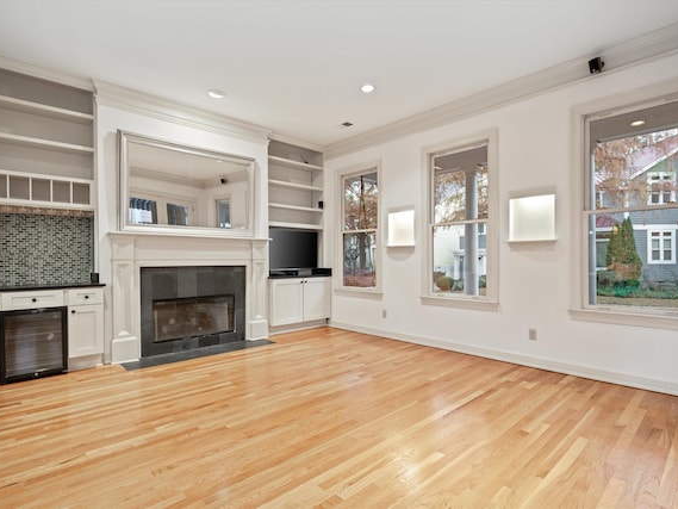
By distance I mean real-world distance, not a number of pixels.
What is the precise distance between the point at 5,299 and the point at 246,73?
3051mm

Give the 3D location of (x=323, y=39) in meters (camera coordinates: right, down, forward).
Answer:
(-0.14, -1.83, 3.29)

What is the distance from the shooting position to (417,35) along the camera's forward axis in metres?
3.25

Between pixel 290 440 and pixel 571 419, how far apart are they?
6.47 feet

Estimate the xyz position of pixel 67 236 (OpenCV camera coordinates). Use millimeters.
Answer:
(-2929, -193, 4081)

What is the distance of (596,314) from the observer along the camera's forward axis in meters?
3.66

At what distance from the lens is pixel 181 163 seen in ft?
15.3

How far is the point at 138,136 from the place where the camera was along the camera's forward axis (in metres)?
4.30

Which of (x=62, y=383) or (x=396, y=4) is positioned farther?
(x=62, y=383)

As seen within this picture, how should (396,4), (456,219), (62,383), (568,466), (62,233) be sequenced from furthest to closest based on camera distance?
(456,219)
(62,233)
(62,383)
(396,4)
(568,466)

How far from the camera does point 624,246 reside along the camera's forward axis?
3608 mm

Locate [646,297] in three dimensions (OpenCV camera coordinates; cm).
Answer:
(271, 38, 349)

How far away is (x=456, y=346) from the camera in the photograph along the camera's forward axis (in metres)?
4.69

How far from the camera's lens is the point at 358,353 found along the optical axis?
4.58m

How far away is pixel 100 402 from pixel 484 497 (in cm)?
279

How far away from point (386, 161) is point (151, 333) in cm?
378

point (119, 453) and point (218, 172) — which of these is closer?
point (119, 453)

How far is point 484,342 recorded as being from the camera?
4.46 m

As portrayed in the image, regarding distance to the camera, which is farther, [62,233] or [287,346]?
[287,346]

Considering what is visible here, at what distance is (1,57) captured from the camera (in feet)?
11.6

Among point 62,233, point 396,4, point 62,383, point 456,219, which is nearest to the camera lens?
point 396,4

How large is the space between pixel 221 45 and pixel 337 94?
1466 millimetres

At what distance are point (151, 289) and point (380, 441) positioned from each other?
3.22 m
